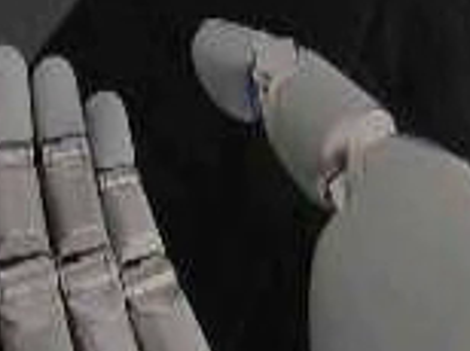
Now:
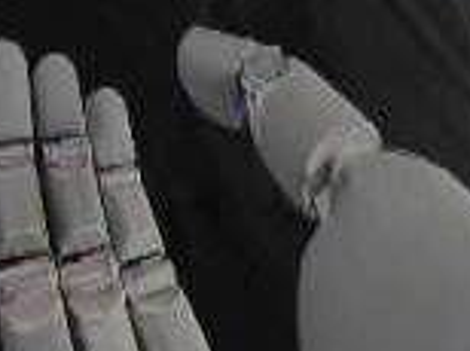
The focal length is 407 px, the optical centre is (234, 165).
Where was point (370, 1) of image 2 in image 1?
out of view
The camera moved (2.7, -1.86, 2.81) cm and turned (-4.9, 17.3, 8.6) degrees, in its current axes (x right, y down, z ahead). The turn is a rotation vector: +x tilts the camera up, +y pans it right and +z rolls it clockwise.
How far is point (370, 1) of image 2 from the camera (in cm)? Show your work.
Same point in image 1: out of view, so can't triangulate
Depth ≈ 101.8 cm
